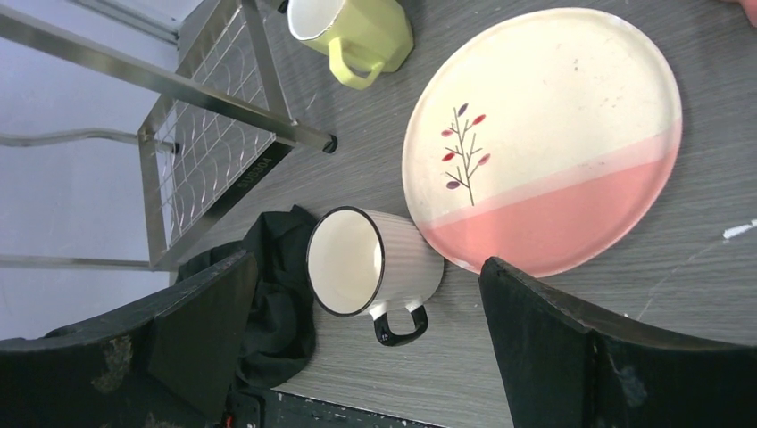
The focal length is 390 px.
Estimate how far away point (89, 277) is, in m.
0.71
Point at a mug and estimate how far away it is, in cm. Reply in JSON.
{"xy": [363, 238], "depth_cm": 34.8}
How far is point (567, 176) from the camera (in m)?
0.27
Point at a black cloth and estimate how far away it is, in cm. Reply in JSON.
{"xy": [277, 349], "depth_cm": 42.0}
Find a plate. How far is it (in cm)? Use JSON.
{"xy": [540, 152], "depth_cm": 28.5}
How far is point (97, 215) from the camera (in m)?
0.74
